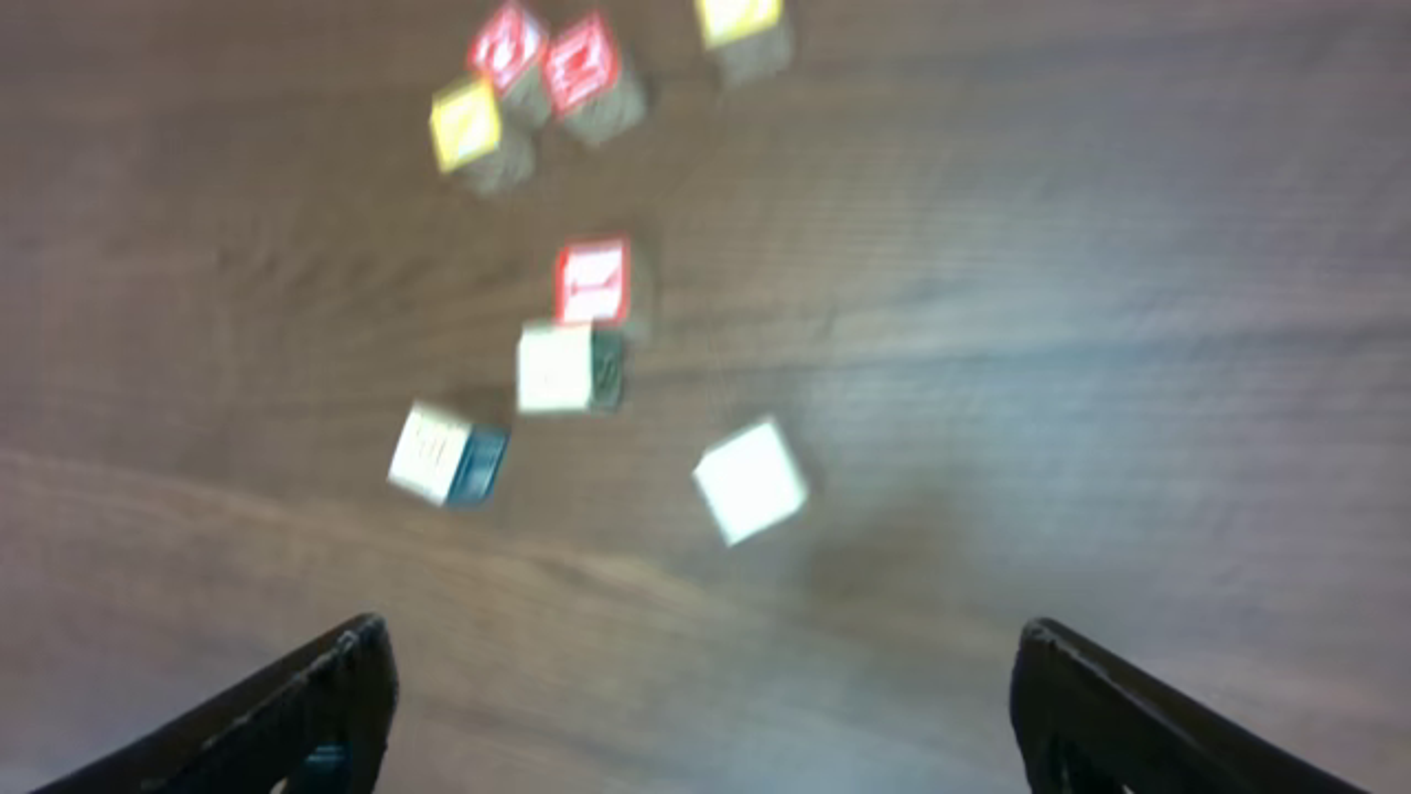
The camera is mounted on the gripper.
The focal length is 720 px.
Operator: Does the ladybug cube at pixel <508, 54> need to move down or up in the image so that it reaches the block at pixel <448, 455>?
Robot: down
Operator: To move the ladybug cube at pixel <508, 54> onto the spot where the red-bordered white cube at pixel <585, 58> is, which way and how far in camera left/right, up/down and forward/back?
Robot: right: 3.4 cm, then down: 0.8 cm, then back: 1.3 cm
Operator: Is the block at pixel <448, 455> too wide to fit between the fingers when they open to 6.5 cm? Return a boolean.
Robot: false
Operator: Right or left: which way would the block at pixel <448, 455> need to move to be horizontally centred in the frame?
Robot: right
